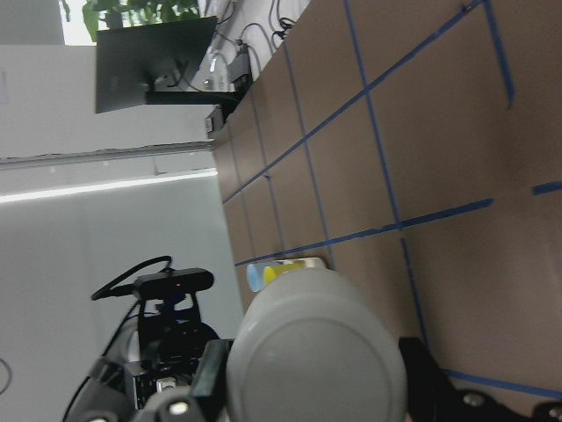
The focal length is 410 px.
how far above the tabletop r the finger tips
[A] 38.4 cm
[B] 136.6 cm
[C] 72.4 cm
[A]
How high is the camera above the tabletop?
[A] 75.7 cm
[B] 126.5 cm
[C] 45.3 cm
[C]
